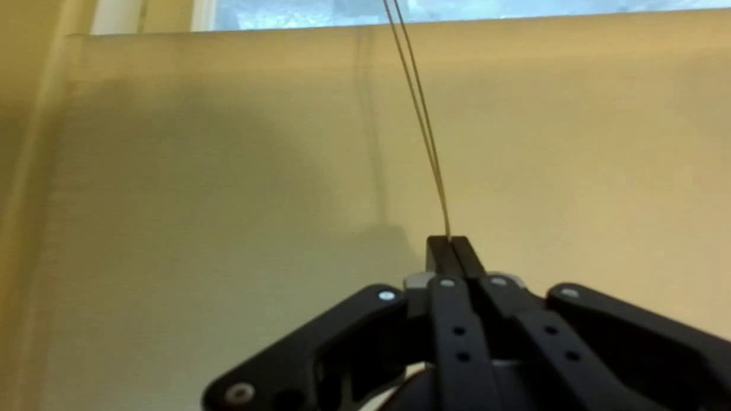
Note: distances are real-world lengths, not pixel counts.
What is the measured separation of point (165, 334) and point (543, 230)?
0.592 ft

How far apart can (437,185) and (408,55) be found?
78mm

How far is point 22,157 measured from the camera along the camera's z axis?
0.216 meters

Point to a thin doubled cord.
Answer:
[421, 108]

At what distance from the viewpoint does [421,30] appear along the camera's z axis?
9.61 inches

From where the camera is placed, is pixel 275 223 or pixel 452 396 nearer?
pixel 452 396

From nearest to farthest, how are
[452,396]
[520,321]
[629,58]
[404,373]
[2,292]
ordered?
[452,396] < [520,321] < [404,373] < [2,292] < [629,58]

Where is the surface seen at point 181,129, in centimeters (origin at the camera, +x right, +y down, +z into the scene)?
(-9.3, -3.9, 22.4)

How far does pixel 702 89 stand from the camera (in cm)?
23.6

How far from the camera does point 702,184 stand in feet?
0.717

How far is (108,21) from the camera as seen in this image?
0.250 metres

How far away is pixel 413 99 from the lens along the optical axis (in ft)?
0.771

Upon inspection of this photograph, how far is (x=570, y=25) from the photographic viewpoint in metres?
0.245

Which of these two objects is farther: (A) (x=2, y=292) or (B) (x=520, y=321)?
(A) (x=2, y=292)

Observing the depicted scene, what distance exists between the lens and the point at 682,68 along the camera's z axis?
24.1cm

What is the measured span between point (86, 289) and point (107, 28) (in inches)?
5.81

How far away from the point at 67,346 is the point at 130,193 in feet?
0.235

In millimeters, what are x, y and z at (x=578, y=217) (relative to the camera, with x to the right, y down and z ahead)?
(105, 6, 213)
